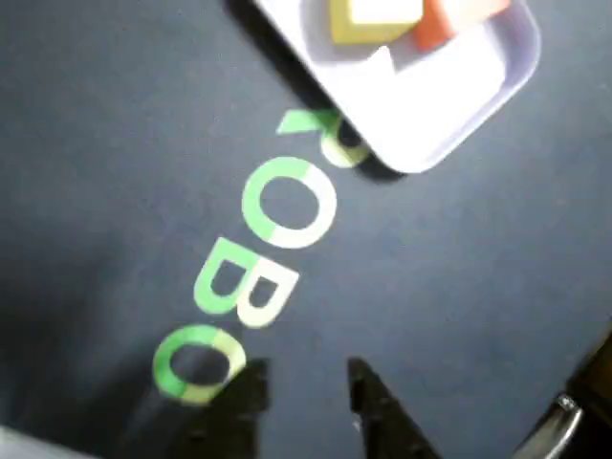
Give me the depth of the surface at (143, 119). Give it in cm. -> 12.9
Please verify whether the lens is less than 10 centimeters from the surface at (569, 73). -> No
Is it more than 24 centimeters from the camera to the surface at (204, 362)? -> No
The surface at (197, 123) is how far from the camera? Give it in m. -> 0.133
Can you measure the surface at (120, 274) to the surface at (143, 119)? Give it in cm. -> 6.5
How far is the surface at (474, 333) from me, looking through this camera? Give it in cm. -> 18.2
